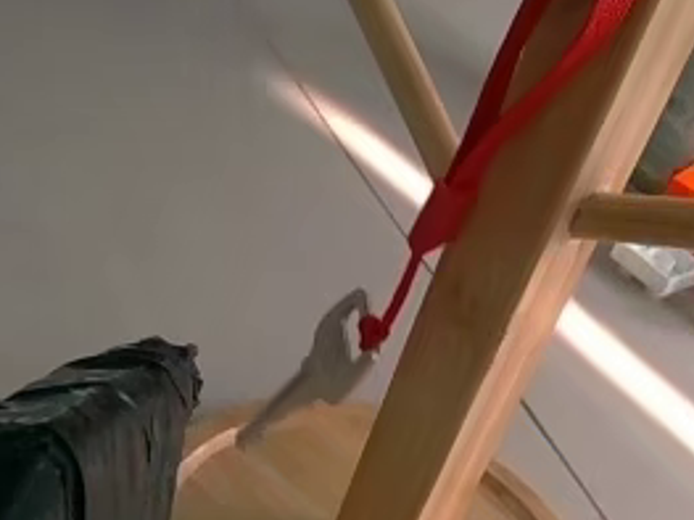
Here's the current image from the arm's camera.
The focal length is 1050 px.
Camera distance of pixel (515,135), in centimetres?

about 18.9 cm

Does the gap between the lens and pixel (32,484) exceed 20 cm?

no

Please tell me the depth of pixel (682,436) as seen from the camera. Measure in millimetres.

about 368 mm

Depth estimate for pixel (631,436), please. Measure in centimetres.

about 35.8 cm

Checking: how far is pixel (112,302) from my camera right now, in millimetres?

about 322 mm

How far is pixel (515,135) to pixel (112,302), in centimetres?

about 17.2 cm

